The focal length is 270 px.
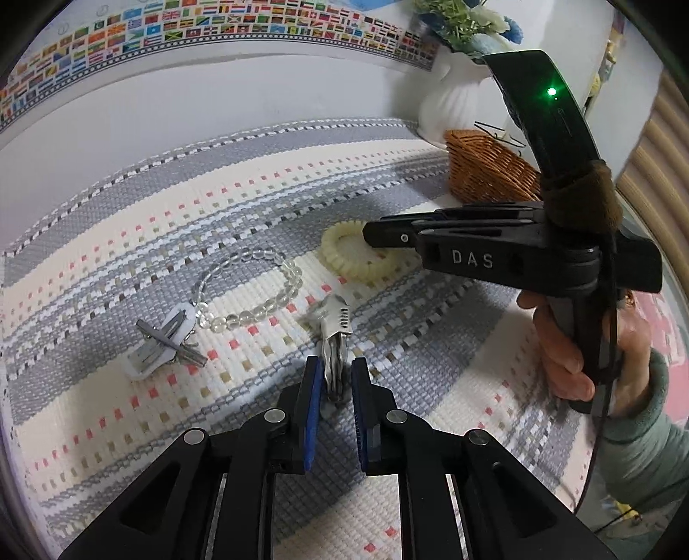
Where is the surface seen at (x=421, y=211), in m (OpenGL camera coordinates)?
(0.079, 0.080, -0.237)

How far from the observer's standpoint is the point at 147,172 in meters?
0.176

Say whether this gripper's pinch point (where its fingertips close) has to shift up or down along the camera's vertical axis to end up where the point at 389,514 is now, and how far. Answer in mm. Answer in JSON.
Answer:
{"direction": "down", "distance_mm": 70}

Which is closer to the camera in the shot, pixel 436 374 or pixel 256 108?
pixel 436 374

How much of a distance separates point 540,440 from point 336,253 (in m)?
0.197

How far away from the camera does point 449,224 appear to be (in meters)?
0.126

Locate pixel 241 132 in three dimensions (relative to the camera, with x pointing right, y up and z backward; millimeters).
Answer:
(-107, 179, -239)

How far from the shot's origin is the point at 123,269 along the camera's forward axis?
0.441 ft

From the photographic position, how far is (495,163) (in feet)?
1.040

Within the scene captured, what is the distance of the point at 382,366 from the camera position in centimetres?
13.8

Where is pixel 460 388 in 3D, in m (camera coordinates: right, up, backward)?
(0.072, -0.055, -0.139)

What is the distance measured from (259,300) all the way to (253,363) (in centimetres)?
3.8

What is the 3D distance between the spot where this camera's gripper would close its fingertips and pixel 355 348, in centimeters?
1.5

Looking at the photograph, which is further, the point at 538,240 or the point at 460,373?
the point at 460,373

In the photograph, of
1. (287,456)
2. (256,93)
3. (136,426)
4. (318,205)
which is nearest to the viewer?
(287,456)

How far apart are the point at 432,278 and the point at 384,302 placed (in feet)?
0.159

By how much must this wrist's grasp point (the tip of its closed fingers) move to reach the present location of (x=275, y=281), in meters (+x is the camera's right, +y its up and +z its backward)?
(-0.038, 0.043, -0.027)

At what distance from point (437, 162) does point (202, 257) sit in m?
0.328

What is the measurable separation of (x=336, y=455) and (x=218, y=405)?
2.38 inches

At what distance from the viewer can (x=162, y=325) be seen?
120 mm

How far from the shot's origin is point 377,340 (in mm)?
147

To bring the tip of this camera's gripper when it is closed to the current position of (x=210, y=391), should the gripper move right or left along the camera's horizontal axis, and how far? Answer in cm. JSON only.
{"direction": "left", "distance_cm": 6.2}

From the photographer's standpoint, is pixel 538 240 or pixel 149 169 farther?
pixel 149 169

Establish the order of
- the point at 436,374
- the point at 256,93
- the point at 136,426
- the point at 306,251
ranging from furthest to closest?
the point at 256,93 → the point at 306,251 → the point at 436,374 → the point at 136,426

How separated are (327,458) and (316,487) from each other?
1.6cm

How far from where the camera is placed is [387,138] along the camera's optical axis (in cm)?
32.6

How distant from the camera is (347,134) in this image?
0.971 feet
